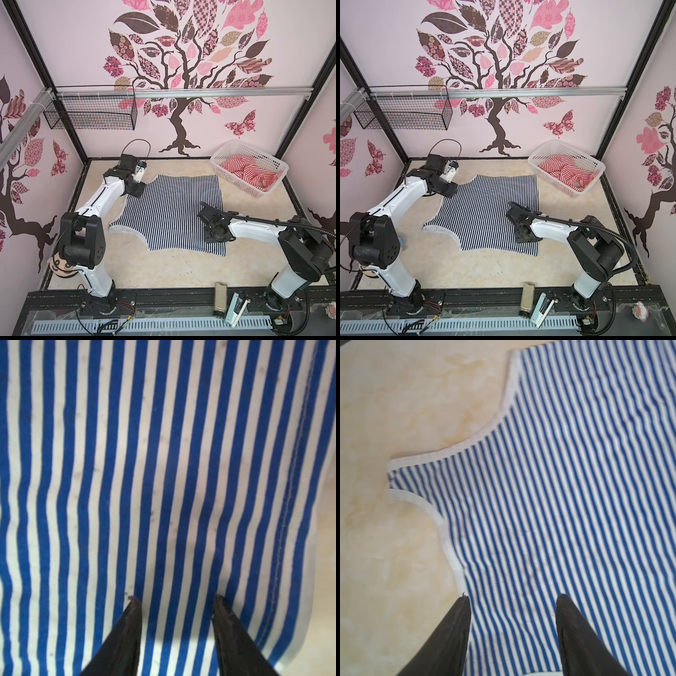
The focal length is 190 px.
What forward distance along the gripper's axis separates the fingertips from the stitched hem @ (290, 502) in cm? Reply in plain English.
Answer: The remaining forward travel before the fingers are even with the stitched hem @ (290, 502) is 1.9 cm.
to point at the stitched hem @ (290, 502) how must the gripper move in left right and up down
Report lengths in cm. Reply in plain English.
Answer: Lining the jaws up with the stitched hem @ (290, 502) requires a translation of 5.6 cm right and 4.6 cm up.
